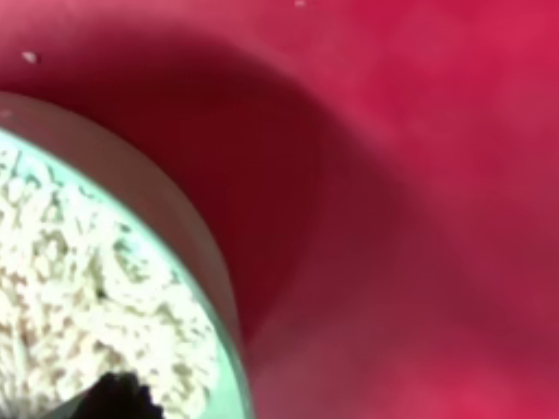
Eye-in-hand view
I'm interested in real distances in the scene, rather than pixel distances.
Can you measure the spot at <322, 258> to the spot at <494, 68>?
5.7cm
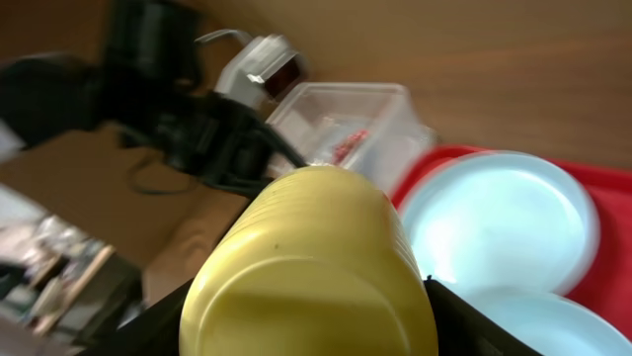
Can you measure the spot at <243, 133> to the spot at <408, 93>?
43.1cm
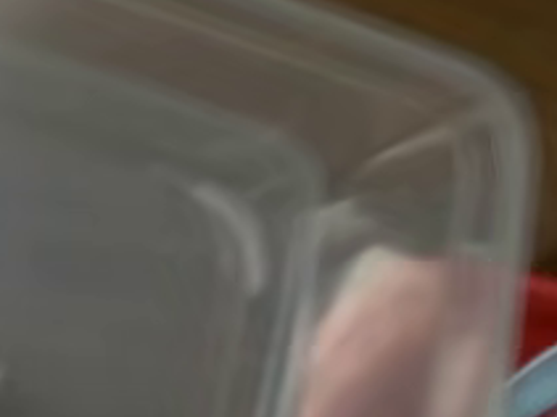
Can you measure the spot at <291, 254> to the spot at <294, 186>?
2.2cm
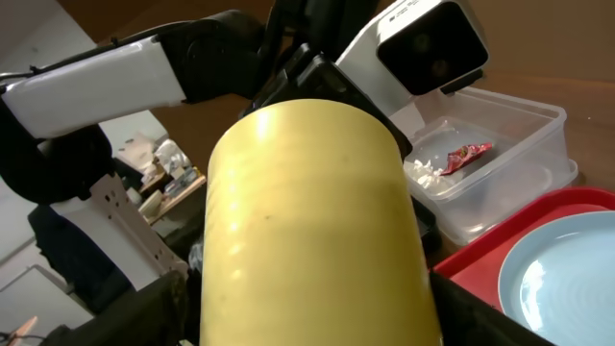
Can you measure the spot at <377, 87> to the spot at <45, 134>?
31.4cm
